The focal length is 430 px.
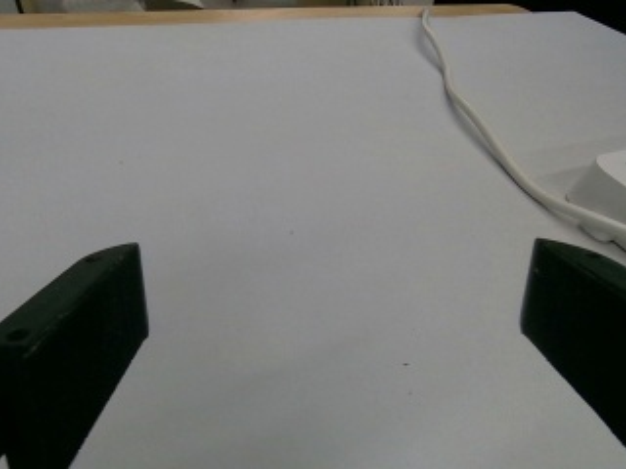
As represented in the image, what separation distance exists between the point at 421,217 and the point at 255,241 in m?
0.101

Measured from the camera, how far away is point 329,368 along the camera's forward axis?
178 millimetres

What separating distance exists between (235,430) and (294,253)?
9.3 cm

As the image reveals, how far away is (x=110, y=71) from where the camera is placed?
32.8 cm

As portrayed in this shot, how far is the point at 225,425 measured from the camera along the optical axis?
155 mm

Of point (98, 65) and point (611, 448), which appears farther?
point (98, 65)

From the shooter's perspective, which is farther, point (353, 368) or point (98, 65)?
point (98, 65)

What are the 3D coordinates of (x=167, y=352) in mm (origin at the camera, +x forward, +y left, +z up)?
(171, 60, -49)

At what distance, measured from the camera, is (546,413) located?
7.02 inches

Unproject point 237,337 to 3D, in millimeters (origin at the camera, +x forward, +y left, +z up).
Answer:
(181, 33, -44)

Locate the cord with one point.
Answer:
(480,126)

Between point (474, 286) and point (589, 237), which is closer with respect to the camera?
point (474, 286)

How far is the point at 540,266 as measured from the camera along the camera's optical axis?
0.095m

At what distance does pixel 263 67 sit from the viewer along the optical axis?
0.368 m

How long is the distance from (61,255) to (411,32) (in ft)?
1.447

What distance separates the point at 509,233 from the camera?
0.256 meters

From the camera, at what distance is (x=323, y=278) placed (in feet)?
0.693

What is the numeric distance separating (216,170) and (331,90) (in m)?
0.147
